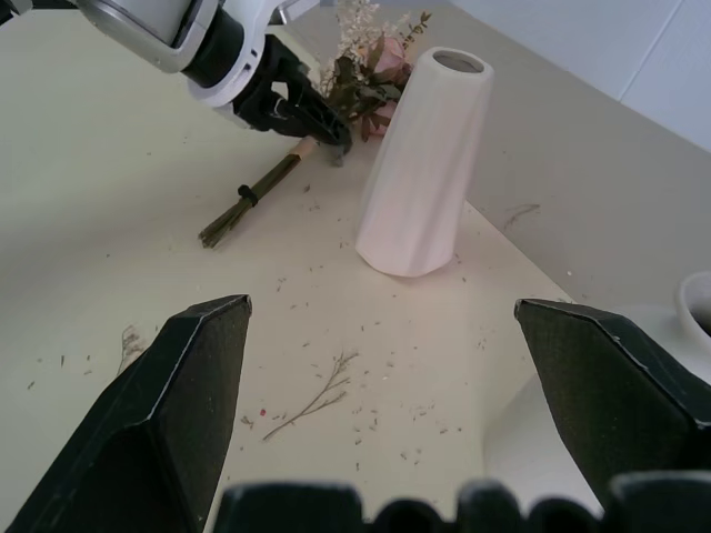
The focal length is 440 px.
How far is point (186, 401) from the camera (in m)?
0.066
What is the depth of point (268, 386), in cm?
24.3
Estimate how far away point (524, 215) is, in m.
0.388
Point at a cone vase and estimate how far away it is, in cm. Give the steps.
Position in the image: (423, 167)
Endpoints: (395, 276), (450, 48)
Size in pixels = sqrt((450 - 395)^2 + (276 - 48)^2) = 235 px
Physical size ≈ 14.4 cm
Depth = focal length * physical size / size in pixels = 440 * 14.4 / 235 = 27.0 cm
